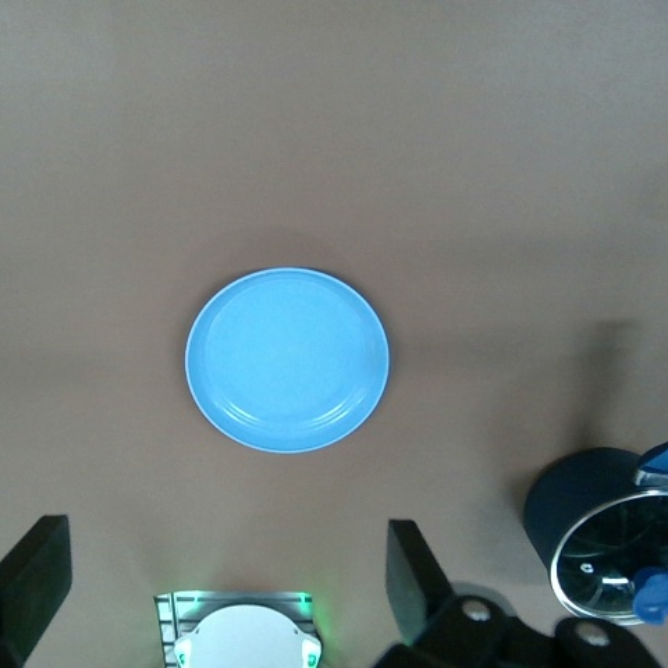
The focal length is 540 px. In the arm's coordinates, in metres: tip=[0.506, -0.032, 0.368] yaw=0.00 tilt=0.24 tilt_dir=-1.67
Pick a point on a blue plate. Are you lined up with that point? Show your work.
Blue plate: pixel (288, 348)
Spot straight below the gripper: (263, 264)
Offset right in the image ≈ 0.025 m
Offset up in the image ≈ -0.083 m
Image right, in the arm's axes = (cos(yaw), sin(yaw)) = (cos(0.00), sin(0.00)) = (1.000, 0.000)
Image up, in the arm's axes = (-sin(yaw), cos(yaw)) = (0.000, 1.000)
Move = offset right · image right + offset up · image up = 0.025 · (1.000, 0.000) + (-0.083) · (0.000, 1.000) = (0.025, -0.083) m
New position = tip + move = (0.506, -0.032) + (0.025, -0.083) = (0.531, -0.115) m
Distance to move = √(0.025² + (-0.083)²) = 0.087 m
Lined up (within 0.02 m)? 0.087 ≥ 0.02, so no
